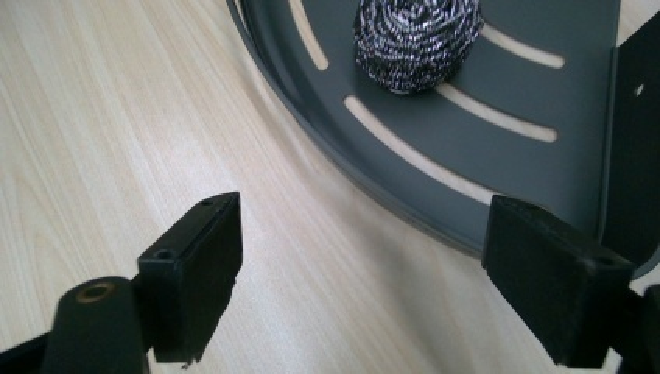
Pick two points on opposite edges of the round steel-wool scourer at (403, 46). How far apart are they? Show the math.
True span ≈ 5.2 cm
Edges: (357, 46), (470, 46)
Apparent span = 470 − 357 = 113 px
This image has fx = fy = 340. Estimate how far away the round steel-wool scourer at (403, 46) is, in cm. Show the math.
Distance from the camera = focal length × true span / apparent span = 340 × 5.2 / 113 = 15.6 cm
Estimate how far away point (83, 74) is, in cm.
21.4
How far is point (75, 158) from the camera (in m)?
0.205
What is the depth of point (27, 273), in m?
0.195
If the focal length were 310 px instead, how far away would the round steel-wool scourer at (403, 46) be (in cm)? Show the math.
Distance from the camera = focal length × true span / apparent span = 310 × 5.2 / 113 = 14.3 cm
